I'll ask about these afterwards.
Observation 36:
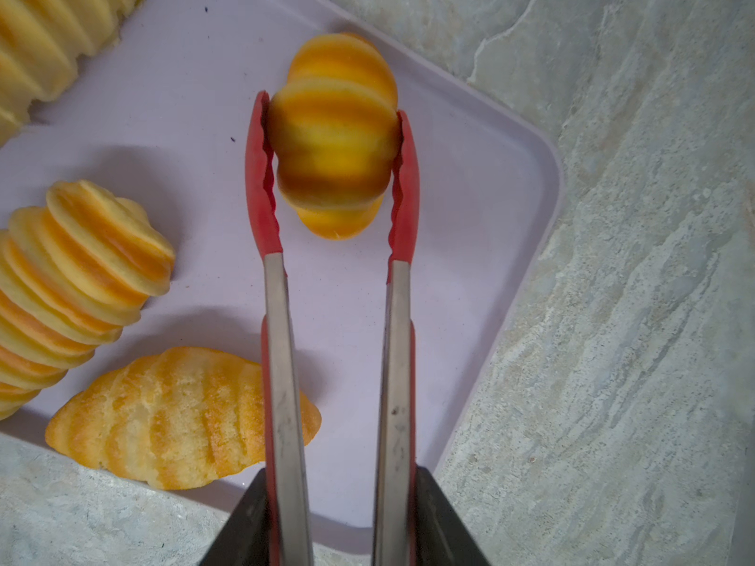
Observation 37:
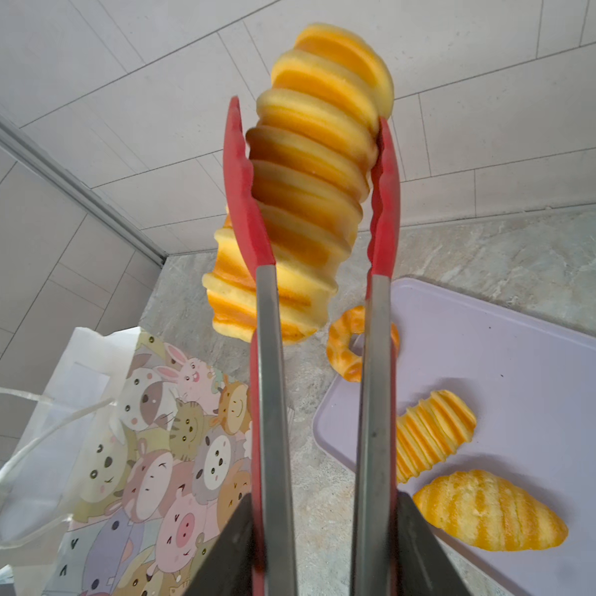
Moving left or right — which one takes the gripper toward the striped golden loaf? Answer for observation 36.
left
